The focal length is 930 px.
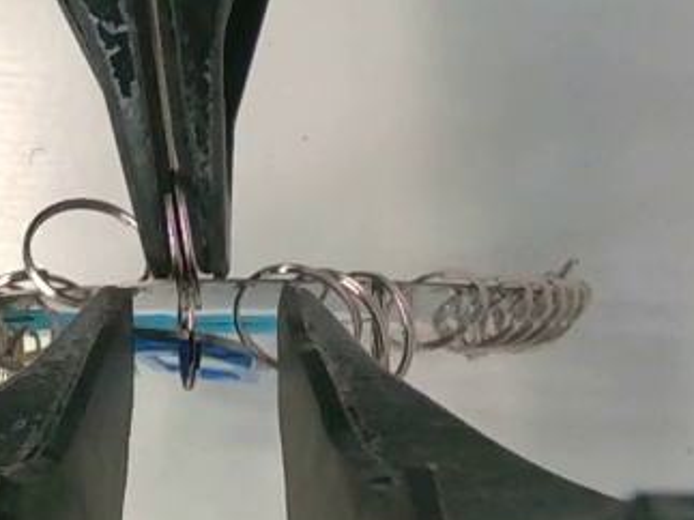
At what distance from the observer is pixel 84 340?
0.114m

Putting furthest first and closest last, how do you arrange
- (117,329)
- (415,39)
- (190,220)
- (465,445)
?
(415,39) → (190,220) → (117,329) → (465,445)

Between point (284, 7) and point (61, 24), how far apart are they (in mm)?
83

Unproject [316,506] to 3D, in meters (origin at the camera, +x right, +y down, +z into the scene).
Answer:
(-0.004, 0.026, 0.100)

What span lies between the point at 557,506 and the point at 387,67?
272 mm

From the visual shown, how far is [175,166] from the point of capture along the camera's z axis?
0.468 ft

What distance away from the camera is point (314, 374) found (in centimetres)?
10.7

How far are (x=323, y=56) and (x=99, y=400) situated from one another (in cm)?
24.6

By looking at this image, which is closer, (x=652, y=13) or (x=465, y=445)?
(x=465, y=445)

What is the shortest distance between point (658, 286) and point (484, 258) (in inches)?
2.24

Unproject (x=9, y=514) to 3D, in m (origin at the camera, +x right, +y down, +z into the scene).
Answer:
(-0.024, 0.018, 0.064)

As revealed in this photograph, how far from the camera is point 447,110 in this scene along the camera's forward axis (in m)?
0.329

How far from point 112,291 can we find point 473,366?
195 millimetres

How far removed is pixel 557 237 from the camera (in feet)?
1.063

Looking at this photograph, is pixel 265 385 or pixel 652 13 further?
pixel 652 13

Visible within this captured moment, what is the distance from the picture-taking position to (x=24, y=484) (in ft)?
0.238

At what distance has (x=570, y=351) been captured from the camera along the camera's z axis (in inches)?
12.53

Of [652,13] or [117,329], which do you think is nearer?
[117,329]

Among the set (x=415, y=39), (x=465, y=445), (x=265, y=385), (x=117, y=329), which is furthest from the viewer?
(x=415, y=39)

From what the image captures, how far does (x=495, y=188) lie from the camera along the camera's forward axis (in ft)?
1.068

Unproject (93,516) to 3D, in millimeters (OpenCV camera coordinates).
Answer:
(-26, 26, 92)

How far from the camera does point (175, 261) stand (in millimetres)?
150
